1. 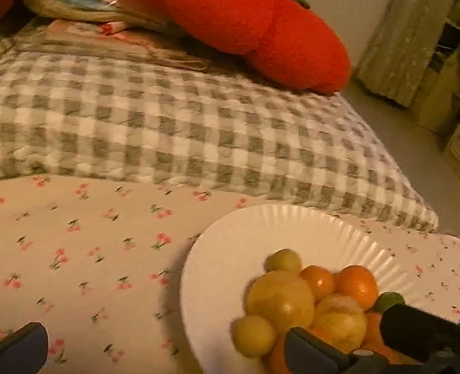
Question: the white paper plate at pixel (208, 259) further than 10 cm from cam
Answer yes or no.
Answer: Yes.

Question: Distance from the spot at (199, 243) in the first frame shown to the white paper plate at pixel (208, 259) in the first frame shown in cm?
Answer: Approx. 1.3 cm.

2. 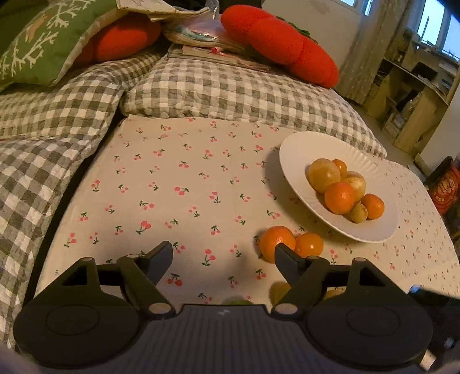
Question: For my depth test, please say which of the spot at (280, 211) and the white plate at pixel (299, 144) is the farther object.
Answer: The white plate at pixel (299, 144).

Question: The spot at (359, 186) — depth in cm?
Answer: Approx. 24.4 cm.

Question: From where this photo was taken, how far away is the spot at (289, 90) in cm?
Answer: Approx. 37.8 cm.

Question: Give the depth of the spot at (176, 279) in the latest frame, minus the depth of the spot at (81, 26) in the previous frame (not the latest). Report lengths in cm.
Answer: -27.0 cm.

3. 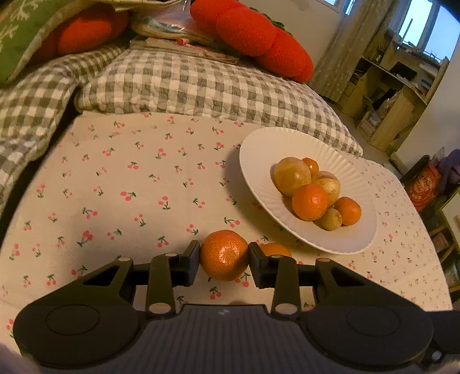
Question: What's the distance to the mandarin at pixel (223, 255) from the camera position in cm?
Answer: Approx. 13.3 cm.

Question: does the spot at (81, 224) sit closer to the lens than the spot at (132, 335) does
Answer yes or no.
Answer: No.

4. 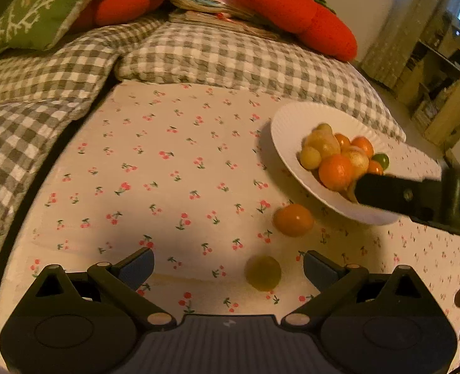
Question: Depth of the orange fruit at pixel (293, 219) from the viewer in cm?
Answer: Approx. 21.5 cm.

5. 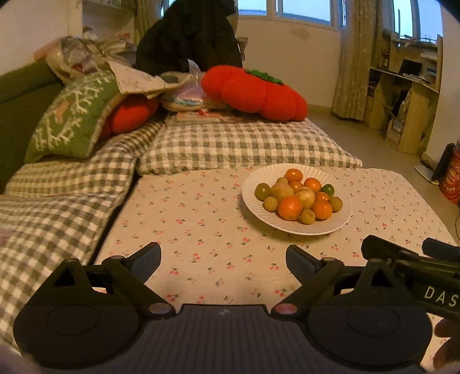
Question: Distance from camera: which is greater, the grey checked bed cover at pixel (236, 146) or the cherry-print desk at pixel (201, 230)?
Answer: The grey checked bed cover.

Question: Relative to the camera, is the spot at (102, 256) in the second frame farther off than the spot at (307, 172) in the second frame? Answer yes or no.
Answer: No.

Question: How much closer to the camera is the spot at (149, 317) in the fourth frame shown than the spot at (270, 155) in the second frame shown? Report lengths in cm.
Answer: 26.9 cm.

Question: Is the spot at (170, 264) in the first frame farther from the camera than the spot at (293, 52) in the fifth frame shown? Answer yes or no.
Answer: No.

